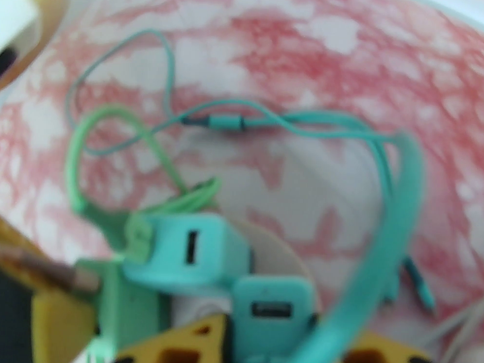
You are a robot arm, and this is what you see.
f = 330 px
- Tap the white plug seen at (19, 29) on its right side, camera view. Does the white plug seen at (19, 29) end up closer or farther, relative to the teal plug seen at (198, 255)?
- Farther.
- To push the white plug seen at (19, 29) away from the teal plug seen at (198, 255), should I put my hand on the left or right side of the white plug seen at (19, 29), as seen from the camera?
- Right.
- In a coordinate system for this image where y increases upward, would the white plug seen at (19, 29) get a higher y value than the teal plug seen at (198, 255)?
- Yes.
